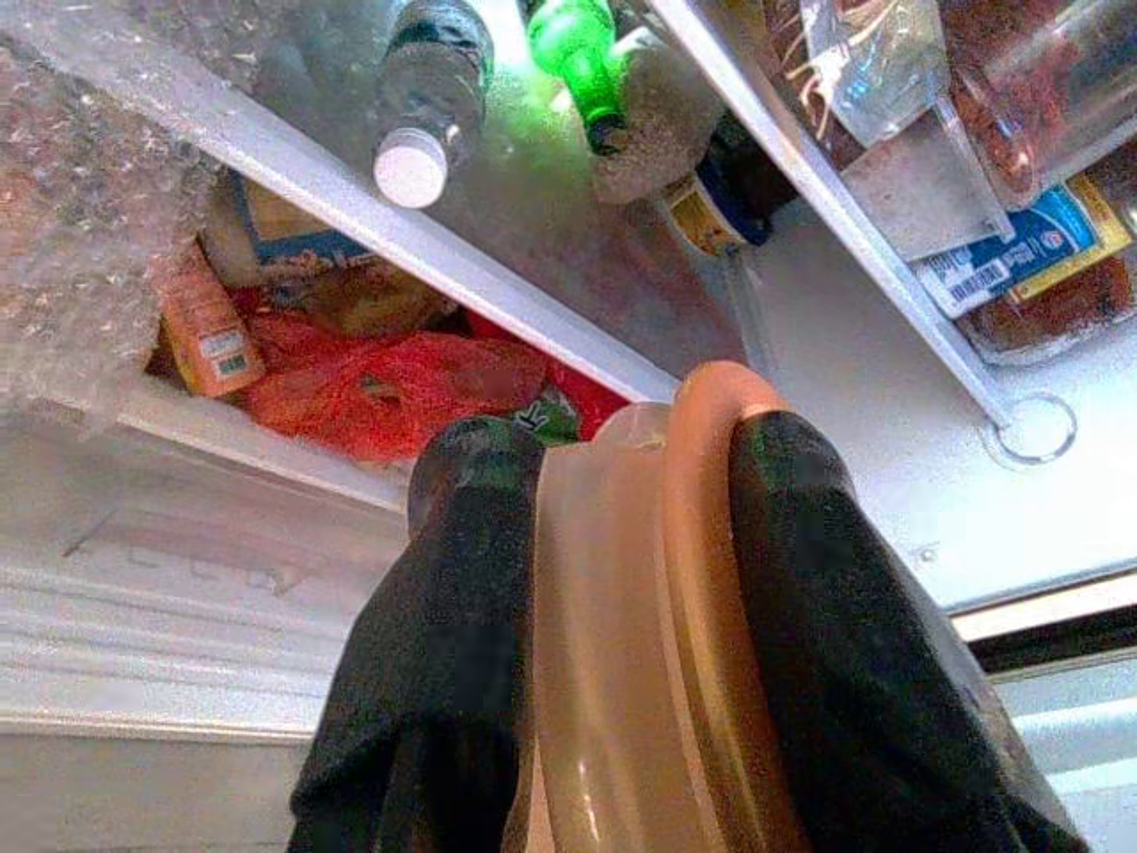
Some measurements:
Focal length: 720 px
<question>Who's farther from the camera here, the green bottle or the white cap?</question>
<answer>the green bottle</answer>
